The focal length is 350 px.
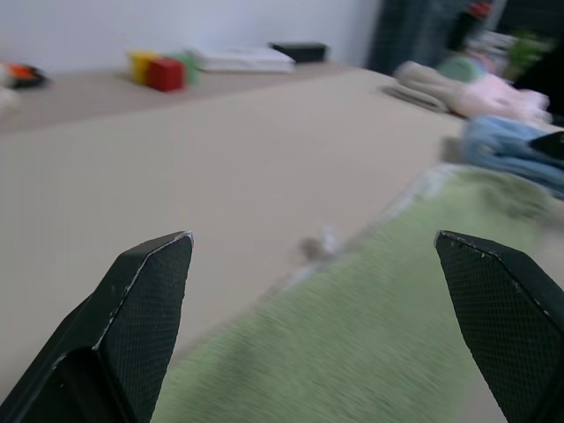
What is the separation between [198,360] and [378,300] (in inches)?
4.12

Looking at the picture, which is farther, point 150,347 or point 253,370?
point 253,370

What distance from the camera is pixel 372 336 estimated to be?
0.179 metres

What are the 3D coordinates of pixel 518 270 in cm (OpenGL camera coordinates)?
(4.8, -1.1, -7.0)

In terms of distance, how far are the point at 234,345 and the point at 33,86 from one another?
1.523 ft

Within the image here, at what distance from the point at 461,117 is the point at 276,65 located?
361mm

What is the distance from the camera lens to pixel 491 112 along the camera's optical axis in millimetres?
583

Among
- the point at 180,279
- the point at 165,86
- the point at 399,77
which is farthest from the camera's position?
the point at 399,77

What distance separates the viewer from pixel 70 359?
54mm

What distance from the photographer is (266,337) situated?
169mm

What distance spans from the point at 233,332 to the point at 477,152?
0.365 m

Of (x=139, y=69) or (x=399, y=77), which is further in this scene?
(x=399, y=77)

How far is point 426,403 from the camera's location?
0.511 ft

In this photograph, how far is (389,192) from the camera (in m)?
0.326

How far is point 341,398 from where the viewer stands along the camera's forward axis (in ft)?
0.490

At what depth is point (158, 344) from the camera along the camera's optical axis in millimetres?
76

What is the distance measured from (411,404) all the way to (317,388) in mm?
43

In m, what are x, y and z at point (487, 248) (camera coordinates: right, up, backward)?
(0.046, -0.007, -0.078)

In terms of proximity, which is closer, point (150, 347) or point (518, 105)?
point (150, 347)

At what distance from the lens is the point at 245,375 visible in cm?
15.0

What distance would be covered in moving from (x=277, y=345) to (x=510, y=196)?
315 mm

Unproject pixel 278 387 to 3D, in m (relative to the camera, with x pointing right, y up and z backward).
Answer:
(-0.002, -0.073, -0.149)

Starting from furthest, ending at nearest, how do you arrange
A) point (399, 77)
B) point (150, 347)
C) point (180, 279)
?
1. point (399, 77)
2. point (180, 279)
3. point (150, 347)
